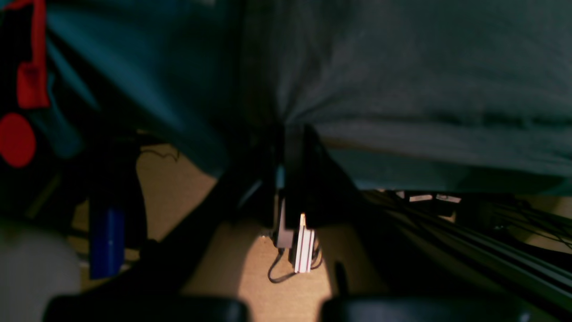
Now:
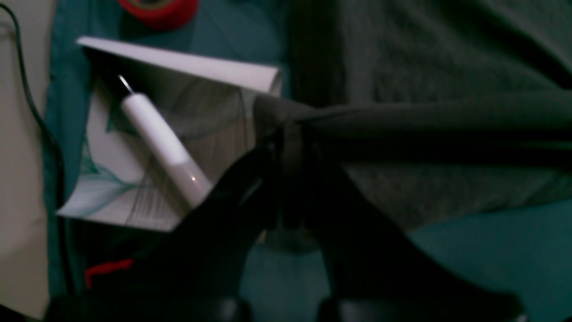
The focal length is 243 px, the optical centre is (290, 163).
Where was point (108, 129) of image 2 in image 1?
out of view
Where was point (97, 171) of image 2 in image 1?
out of view
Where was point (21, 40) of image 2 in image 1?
out of view
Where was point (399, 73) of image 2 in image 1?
out of view
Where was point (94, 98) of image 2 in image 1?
out of view
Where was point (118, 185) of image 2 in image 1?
out of view
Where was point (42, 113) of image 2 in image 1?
out of view
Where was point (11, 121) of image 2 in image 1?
out of view
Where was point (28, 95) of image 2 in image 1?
out of view
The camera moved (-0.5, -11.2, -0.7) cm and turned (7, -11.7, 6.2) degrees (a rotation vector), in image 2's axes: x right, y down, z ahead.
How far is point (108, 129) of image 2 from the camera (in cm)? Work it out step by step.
Same point in image 1: out of view, so can't triangulate
Estimated depth ≈ 16.2 cm
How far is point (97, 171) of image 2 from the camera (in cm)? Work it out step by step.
Same point in image 1: out of view, so can't triangulate
Estimated depth ≈ 15.7 cm
